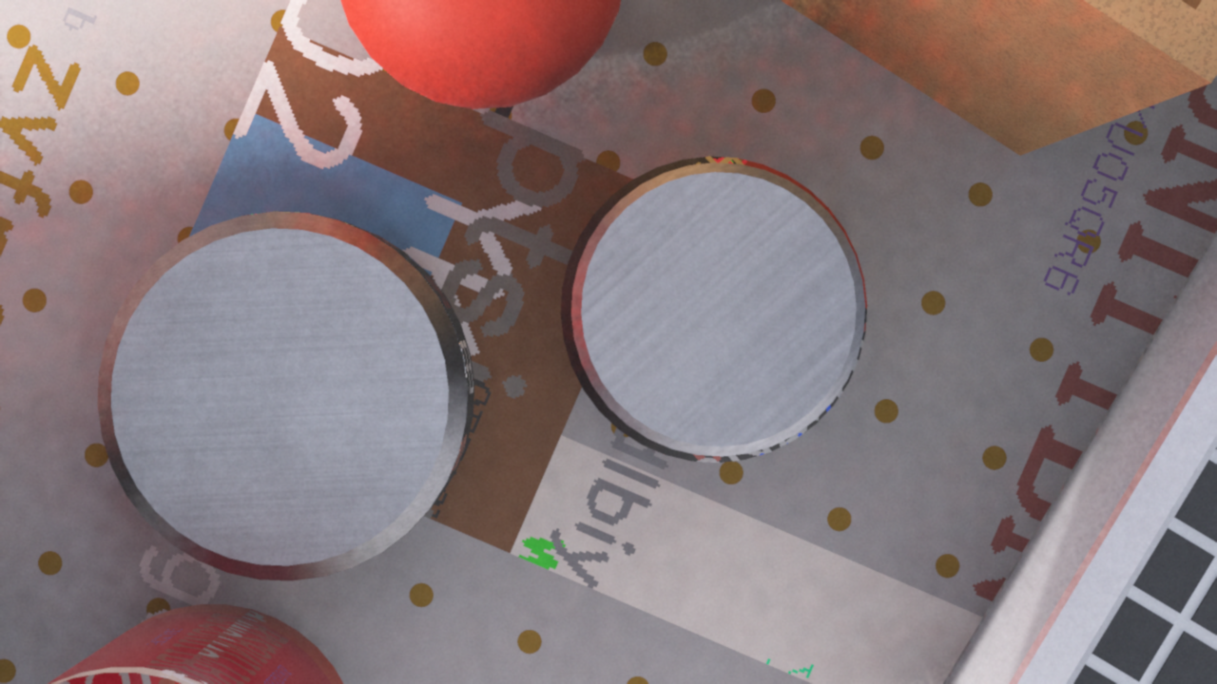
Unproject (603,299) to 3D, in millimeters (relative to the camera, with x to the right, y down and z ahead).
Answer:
(-1, -8, 433)

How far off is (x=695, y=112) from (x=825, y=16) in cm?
4.0

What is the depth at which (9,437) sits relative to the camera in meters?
0.536

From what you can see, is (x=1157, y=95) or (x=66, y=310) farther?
(x=66, y=310)

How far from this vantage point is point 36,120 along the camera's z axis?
1.756ft

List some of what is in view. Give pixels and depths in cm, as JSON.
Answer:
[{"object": "can", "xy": [285, 395], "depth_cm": 50.1}]

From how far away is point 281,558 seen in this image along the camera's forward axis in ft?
1.645

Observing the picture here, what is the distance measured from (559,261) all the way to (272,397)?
8.0 cm

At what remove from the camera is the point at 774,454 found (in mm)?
536

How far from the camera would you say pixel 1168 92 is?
15.31 inches

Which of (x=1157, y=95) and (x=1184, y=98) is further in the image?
(x=1184, y=98)

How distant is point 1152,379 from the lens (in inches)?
16.98

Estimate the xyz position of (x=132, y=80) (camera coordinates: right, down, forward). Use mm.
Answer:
(-116, -64, 535)

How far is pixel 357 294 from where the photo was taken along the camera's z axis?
501 millimetres

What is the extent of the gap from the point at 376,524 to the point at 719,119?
0.129 m

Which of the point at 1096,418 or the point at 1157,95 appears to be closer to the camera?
the point at 1157,95

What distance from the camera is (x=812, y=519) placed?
536mm

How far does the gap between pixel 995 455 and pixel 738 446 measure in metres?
0.123
